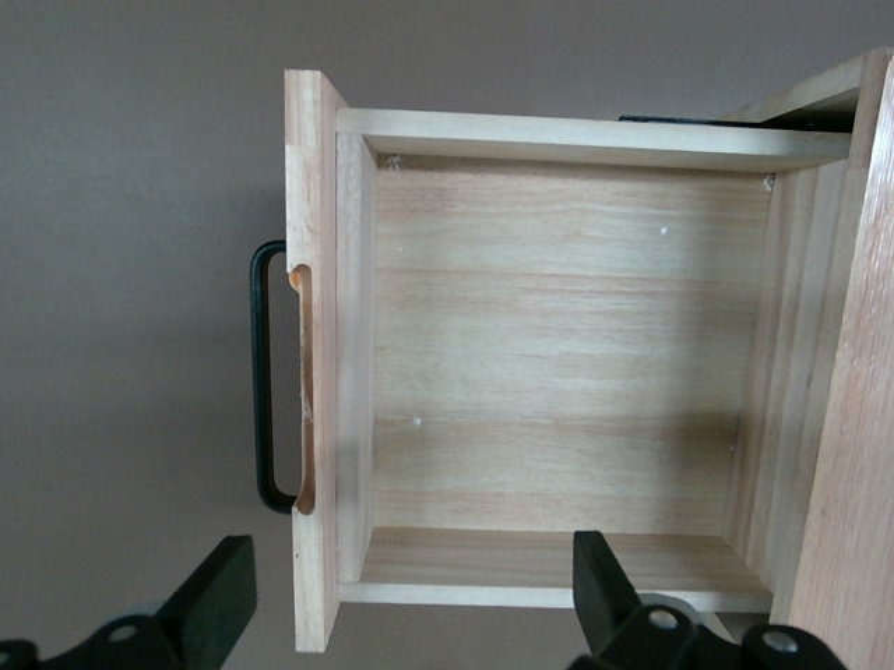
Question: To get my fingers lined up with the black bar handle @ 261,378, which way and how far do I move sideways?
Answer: 9.9cm to the left

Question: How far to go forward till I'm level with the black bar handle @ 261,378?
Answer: approx. 15.9cm

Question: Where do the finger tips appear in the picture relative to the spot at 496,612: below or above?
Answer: above

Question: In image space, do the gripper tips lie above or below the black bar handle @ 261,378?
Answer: below

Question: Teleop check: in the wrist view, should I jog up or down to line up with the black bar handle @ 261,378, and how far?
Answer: 0.5cm up

